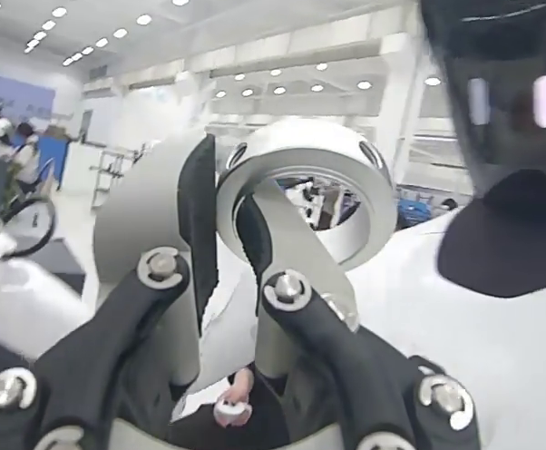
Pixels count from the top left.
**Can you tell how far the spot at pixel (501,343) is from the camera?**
30.0 cm

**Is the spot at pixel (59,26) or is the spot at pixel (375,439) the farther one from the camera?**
The spot at pixel (59,26)

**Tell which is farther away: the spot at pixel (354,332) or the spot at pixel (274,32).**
The spot at pixel (274,32)

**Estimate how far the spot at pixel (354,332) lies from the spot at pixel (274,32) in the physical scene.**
826.8 cm

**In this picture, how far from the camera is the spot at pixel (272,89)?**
805.0 cm

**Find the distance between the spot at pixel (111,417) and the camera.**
6.8 cm

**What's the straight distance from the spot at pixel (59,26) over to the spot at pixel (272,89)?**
403.5 cm

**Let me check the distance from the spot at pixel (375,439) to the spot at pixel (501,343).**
27.2 cm

